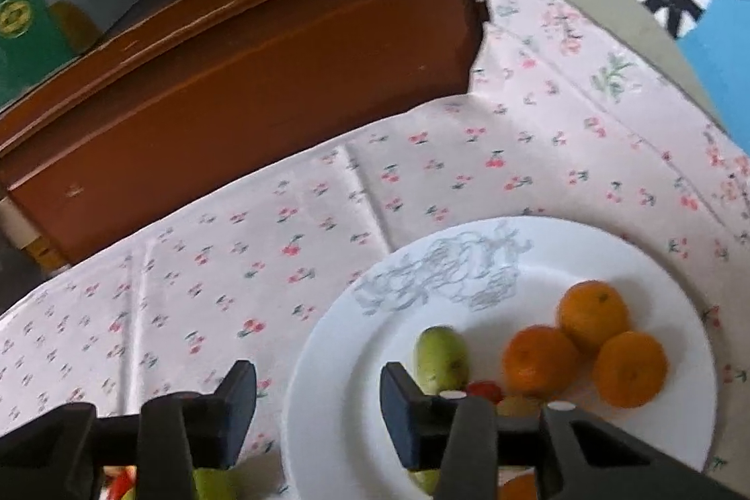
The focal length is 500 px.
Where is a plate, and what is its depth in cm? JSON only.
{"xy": [658, 275], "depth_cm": 20.7}
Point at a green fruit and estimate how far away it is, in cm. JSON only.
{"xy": [441, 359], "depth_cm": 21.7}
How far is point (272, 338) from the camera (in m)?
0.306
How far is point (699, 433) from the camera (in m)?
0.151
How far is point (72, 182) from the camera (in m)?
0.412
